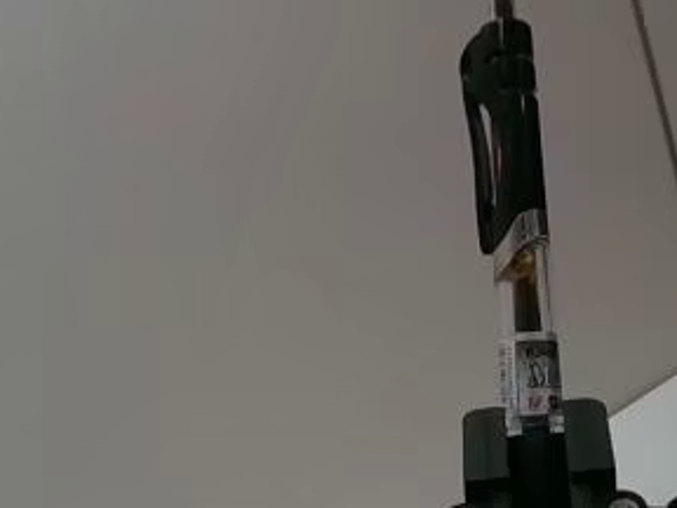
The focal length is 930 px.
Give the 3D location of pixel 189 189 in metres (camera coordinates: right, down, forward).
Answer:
(-0.071, -0.033, 0.470)

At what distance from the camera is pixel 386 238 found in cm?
51.2

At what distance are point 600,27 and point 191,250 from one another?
265 millimetres

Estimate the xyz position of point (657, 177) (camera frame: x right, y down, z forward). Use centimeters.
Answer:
(20.1, -4.7, 56.5)

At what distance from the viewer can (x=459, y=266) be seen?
532 millimetres

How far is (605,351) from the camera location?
58.2cm

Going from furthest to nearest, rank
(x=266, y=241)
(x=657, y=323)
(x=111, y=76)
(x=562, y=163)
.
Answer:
(x=657, y=323) → (x=562, y=163) → (x=266, y=241) → (x=111, y=76)

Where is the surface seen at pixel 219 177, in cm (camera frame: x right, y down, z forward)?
(-5.7, -3.9, 47.4)

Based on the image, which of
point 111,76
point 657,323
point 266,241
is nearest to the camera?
point 111,76

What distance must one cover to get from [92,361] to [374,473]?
0.169 m

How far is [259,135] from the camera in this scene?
0.475 meters

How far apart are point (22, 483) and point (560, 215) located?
312mm

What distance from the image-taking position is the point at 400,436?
21.44 inches

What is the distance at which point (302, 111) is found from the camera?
18.87 inches

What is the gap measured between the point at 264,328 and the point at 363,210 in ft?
0.258

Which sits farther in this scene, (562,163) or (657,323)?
(657,323)

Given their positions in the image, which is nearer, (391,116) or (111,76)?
(111,76)

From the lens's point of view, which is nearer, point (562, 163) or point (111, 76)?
point (111, 76)

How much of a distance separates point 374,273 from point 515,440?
1.171 ft

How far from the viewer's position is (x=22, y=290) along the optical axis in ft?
1.499

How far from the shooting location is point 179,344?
19.24 inches

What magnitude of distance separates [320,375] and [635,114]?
0.243 meters

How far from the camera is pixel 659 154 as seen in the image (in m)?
0.562
